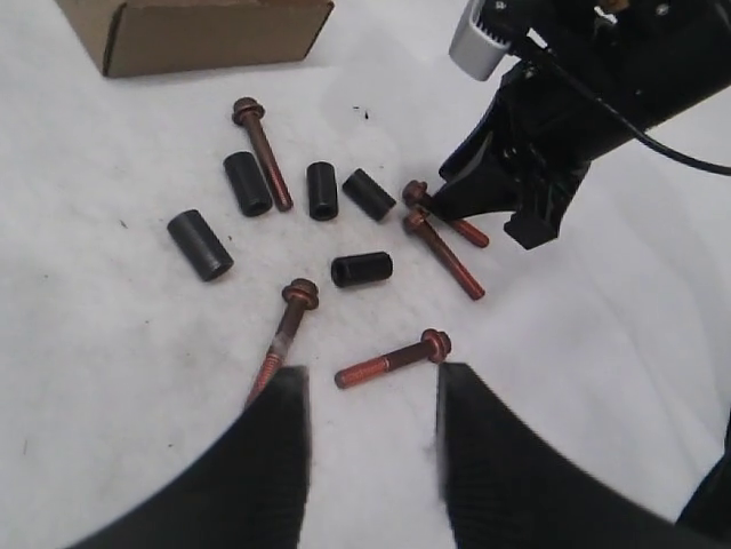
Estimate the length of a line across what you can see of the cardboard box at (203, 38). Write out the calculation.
True span ≈ 14.7 cm
Edge pixels: (80, 38), (315, 38)
Span in the image = 315 - 80 = 235 px
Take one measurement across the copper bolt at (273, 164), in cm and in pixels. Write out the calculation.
True span ≈ 6.9 cm
Edge pixels: (241, 100), (293, 203)
Span in the image = √((293 - 241)² + (203 - 100)²) = 115 px
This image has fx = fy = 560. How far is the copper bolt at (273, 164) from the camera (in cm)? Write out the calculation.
Depth = focal length · true span / span in the image = 560 · 6.9 / 115 = 33.6 cm
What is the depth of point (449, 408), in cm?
10.2
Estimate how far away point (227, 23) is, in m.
0.329
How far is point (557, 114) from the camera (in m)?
0.288
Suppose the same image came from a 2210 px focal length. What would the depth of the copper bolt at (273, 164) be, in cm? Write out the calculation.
Depth = focal length · true span / span in the image = 2210 · 6.9 / 115 = 132.6 cm
